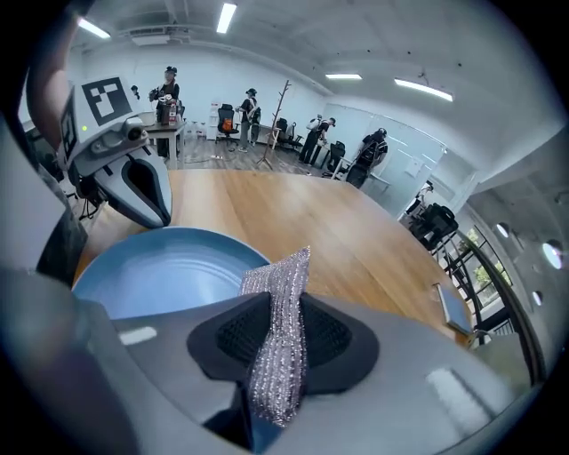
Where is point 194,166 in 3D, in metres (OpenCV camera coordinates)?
(-1.472, -0.994, 1.834)

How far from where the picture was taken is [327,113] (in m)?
3.636

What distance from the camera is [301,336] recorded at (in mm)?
93

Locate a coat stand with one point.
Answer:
[276,115]

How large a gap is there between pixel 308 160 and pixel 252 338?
4.320m

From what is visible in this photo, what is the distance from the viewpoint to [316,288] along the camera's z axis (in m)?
0.177

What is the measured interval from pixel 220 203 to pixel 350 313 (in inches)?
10.51

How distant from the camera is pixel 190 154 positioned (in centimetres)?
215.7

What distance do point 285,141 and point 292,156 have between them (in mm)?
612

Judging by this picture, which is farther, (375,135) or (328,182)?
(375,135)

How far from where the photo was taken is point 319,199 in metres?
0.405

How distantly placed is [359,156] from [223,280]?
2.521 m

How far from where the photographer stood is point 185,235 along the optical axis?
0.468ft

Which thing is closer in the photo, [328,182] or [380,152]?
[328,182]

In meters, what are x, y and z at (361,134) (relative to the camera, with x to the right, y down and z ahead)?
(2.200, -2.665, 3.079)

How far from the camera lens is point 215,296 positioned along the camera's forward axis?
0.127 meters

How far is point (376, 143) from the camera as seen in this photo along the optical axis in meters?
1.640

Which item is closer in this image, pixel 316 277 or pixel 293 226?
pixel 316 277
